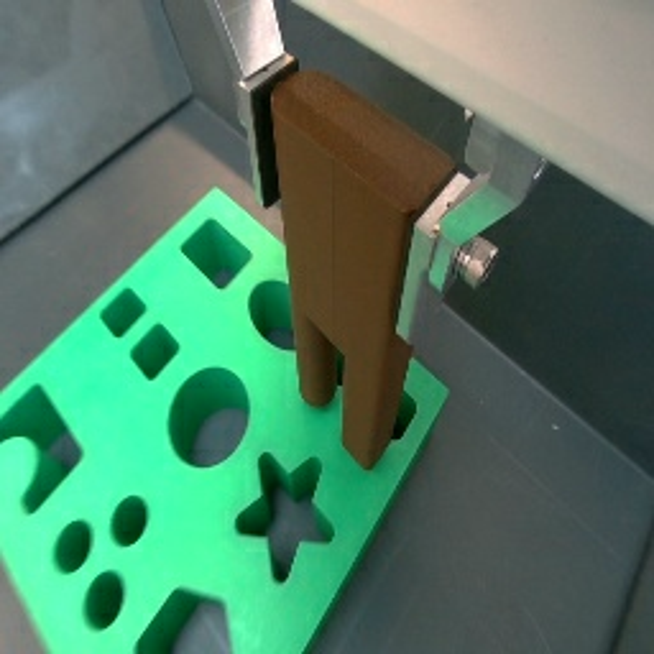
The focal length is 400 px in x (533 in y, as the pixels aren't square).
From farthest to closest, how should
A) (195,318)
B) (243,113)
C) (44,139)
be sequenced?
1. (44,139)
2. (195,318)
3. (243,113)

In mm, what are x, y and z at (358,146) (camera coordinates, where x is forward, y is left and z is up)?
(120, -12, 41)

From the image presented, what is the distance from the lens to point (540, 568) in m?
0.260

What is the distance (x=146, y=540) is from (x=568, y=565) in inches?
10.49

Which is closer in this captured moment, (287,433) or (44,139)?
(287,433)

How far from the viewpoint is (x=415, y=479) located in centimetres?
28.7

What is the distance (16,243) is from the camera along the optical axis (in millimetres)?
390

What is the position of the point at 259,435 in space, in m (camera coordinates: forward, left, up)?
(0.250, 0.038, -0.051)

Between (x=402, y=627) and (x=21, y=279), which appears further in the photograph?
(x=21, y=279)

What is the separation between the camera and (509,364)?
32.4cm

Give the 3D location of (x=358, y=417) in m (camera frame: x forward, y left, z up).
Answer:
(0.193, -0.019, -0.033)

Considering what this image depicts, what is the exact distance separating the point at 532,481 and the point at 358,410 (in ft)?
0.570

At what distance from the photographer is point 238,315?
289 millimetres

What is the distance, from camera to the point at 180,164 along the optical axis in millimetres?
432

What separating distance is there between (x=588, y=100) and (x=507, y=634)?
0.856 ft

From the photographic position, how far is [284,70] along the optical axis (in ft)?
0.459

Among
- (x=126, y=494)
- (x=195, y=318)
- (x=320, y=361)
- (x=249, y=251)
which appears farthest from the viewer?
(x=249, y=251)

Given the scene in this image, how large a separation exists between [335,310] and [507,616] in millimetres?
201

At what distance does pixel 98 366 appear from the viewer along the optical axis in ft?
0.898

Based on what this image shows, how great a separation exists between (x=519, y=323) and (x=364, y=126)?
0.773 ft

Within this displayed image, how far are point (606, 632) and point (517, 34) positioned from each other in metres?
0.292

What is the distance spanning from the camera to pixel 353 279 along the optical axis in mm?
140

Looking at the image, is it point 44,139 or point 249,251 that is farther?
point 44,139
